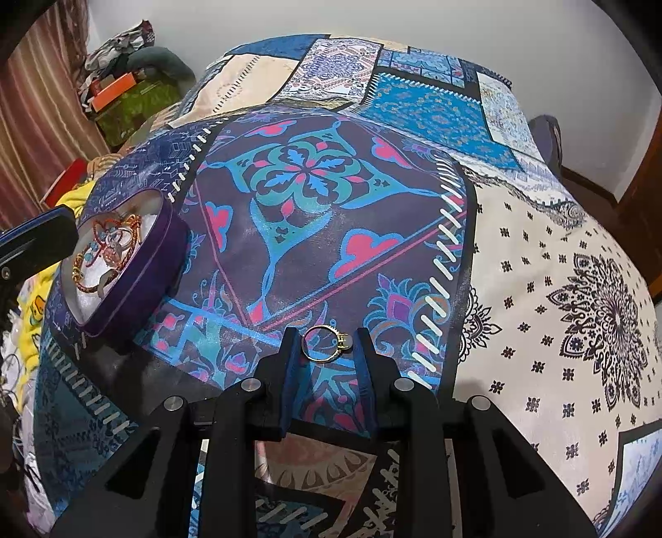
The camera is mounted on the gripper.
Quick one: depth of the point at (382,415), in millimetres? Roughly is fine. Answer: 68
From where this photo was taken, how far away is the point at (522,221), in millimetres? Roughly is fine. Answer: 126
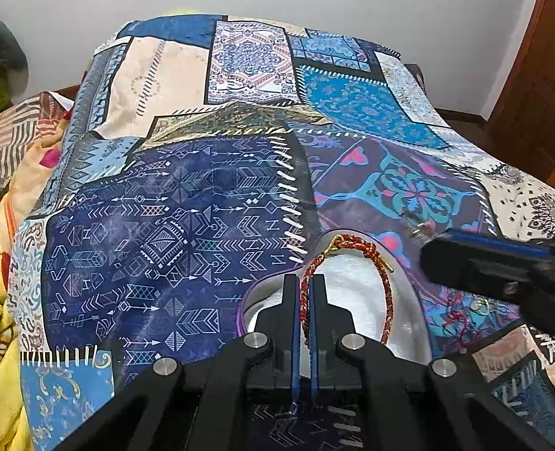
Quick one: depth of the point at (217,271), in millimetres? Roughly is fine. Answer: 177
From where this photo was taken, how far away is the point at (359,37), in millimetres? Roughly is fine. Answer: 1225
